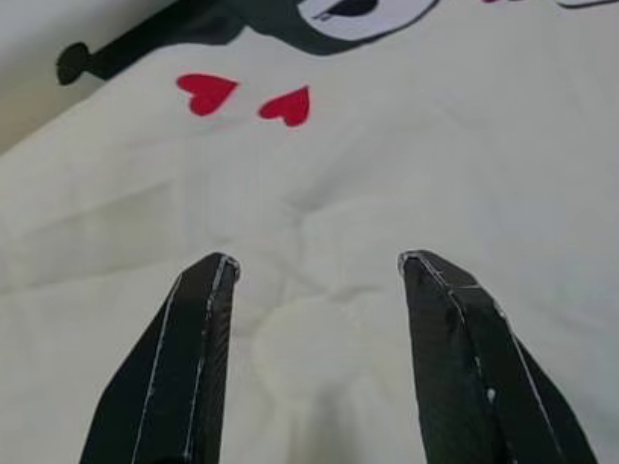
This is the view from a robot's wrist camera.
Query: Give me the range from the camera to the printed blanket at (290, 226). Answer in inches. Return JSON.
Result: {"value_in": 8.3}
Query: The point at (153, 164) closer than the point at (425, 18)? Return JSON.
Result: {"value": true}
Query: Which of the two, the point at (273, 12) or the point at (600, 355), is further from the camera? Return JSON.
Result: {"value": "point at (273, 12)"}
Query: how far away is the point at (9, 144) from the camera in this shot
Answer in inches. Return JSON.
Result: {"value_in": 8.6}
